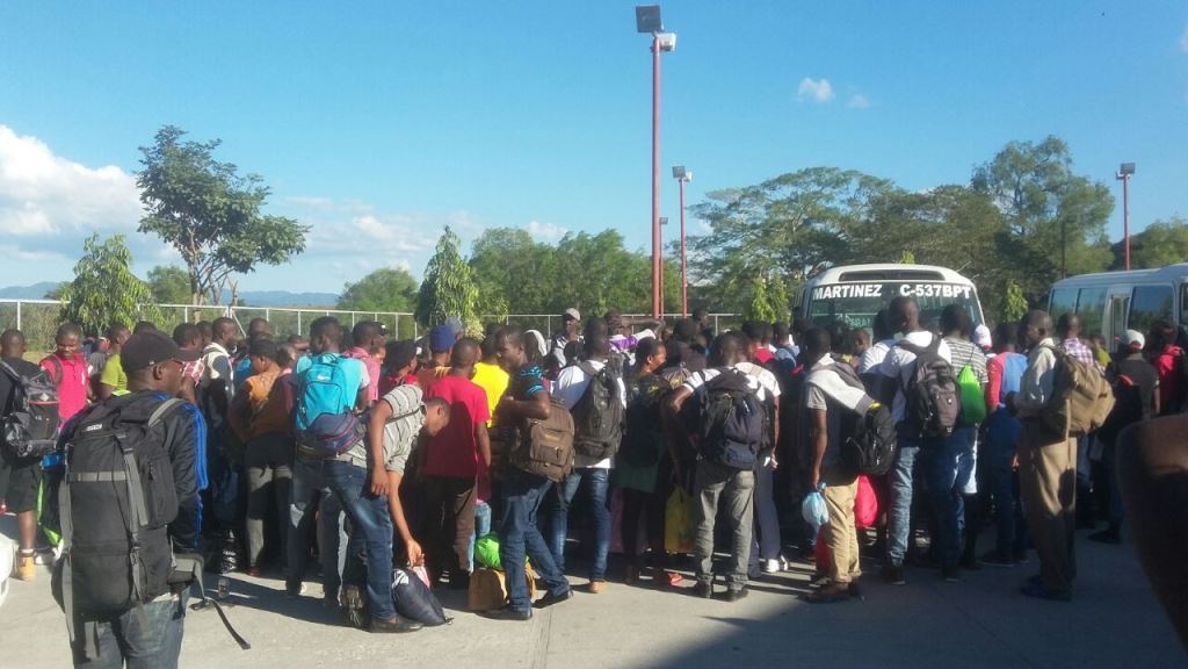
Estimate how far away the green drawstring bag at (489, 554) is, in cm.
664.1
